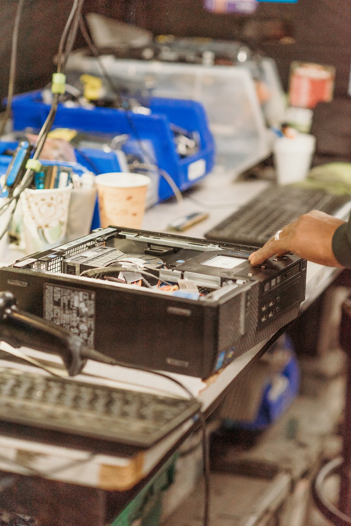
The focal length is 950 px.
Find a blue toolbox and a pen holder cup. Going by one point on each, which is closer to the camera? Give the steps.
Blue toolbox: at (138, 133), depth ≈ 167.3 cm
Pen holder cup: at (44, 217), depth ≈ 133.8 cm
Comparison: 133.8 < 167.3
Answer: pen holder cup
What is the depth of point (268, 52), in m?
2.24
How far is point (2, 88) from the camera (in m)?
1.75
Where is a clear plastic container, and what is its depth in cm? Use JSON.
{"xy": [204, 89], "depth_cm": 191.5}
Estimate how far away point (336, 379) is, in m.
2.25
